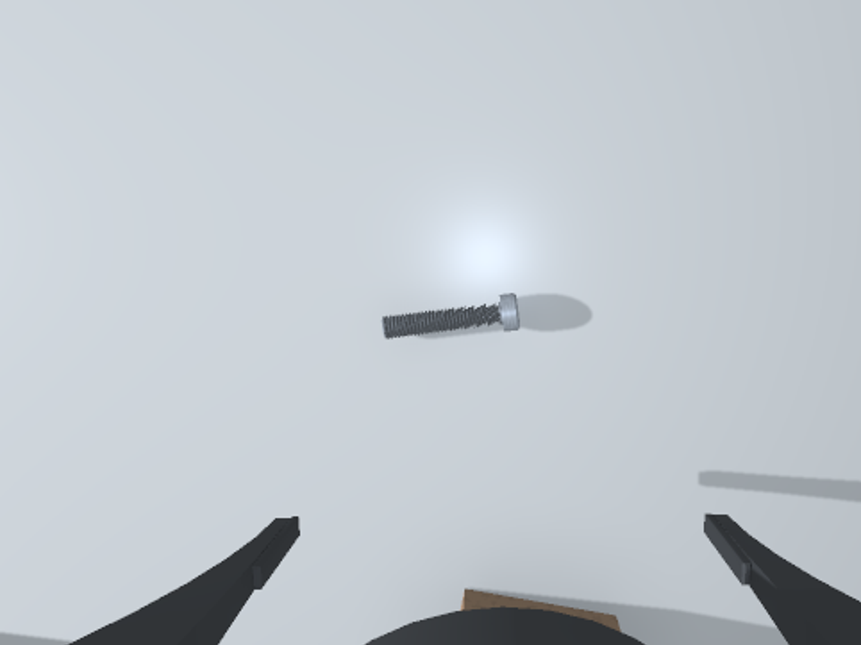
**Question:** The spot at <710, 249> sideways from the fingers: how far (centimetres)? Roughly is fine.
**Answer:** 7 cm right.

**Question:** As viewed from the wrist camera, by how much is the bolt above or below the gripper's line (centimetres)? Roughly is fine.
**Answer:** That's 5 cm up, gripper frame.

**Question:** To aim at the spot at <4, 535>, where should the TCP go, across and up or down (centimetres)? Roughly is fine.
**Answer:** Shift it 18 cm left and 3 cm down.

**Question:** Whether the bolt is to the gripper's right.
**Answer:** Nope

